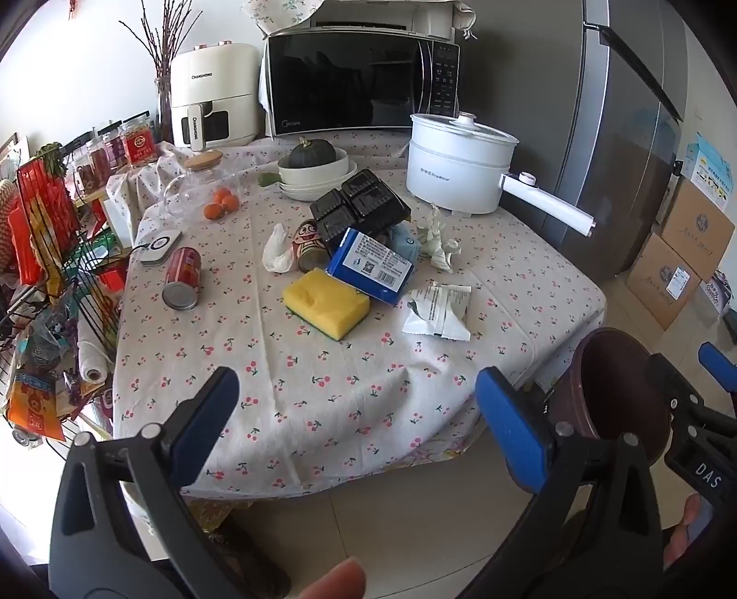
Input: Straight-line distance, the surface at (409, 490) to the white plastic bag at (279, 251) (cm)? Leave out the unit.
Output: 48.5
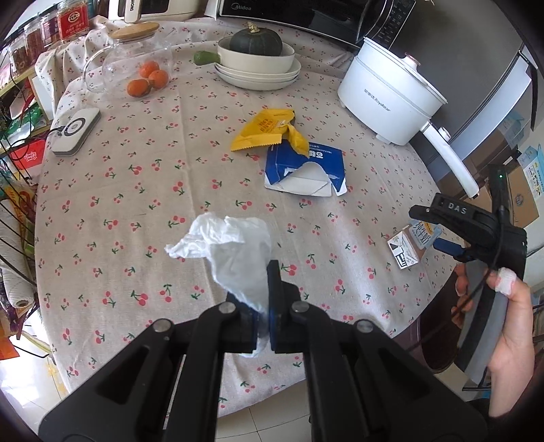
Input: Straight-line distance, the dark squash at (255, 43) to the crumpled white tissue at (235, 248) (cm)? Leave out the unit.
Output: 36.5
